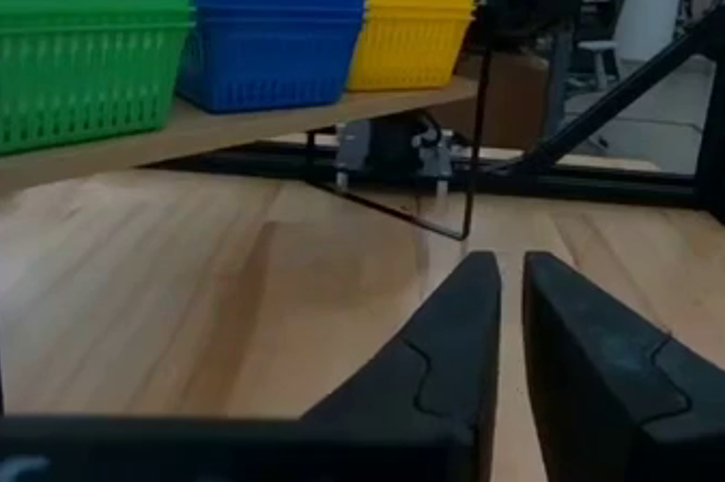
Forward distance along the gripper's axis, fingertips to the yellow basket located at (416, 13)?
Roughly 41 cm.
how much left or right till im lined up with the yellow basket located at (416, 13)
4 cm to the left.
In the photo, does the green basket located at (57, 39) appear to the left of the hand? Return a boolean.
True
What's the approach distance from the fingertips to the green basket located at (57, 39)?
The green basket located at (57, 39) is 20 cm ahead.
